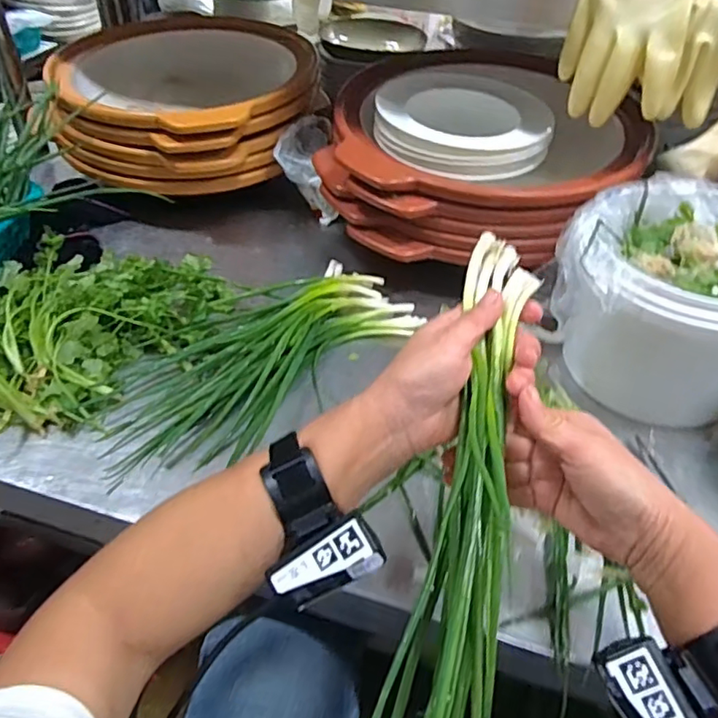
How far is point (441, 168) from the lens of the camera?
2.203 ft

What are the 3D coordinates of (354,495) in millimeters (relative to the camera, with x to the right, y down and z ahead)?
(-3, 91, 388)

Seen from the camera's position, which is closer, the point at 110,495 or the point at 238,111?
the point at 110,495

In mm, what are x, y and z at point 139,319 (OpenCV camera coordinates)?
(-228, -42, 587)

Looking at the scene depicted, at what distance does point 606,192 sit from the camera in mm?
573

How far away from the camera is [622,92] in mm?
573

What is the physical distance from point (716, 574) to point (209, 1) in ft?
4.084

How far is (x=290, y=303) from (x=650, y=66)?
1.379 ft

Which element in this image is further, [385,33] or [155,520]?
[385,33]

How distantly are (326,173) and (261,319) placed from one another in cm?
21.3

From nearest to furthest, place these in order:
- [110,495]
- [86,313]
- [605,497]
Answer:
[605,497]
[110,495]
[86,313]

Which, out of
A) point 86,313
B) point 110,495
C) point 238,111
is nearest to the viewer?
point 110,495

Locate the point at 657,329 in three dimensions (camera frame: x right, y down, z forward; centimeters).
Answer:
(24.9, -2.5, 49.0)

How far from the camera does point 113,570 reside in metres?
0.342

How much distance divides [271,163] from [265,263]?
0.433ft

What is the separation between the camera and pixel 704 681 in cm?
31.9

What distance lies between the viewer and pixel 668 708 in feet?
1.017

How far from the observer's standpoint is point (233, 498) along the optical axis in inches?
14.45

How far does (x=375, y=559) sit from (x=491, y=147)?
49.7 centimetres

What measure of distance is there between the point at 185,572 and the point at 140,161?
1.711 feet

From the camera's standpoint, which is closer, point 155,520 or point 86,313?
point 155,520

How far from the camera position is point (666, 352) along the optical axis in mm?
498

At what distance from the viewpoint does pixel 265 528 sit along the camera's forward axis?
36.4 cm
